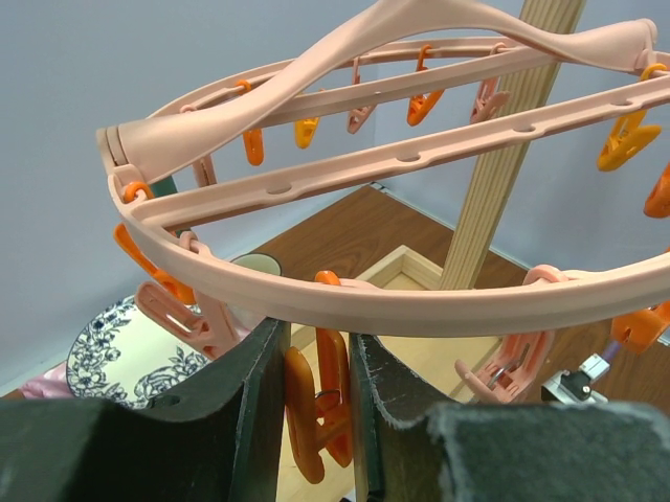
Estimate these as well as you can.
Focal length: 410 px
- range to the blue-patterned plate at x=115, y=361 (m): 0.56
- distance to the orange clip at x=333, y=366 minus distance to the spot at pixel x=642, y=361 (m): -0.45
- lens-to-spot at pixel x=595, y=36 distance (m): 0.25
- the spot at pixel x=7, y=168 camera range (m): 0.46
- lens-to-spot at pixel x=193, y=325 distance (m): 0.17
